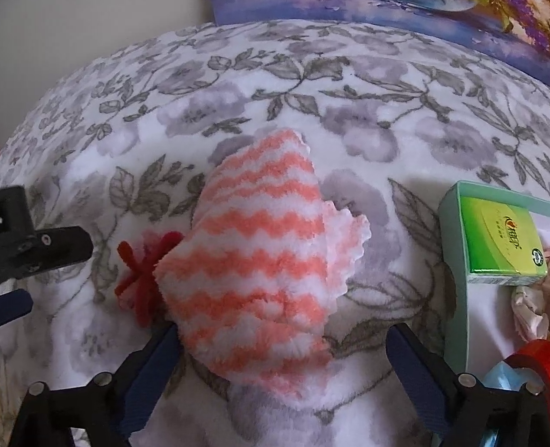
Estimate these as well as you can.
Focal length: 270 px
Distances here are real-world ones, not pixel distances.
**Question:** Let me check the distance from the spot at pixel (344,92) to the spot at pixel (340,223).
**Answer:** 5.3 in

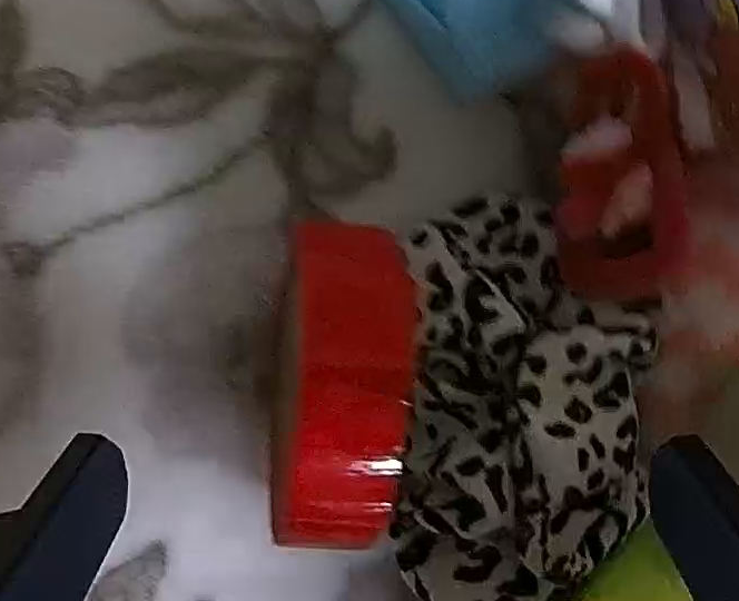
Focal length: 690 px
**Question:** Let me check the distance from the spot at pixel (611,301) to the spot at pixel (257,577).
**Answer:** 3.8 in

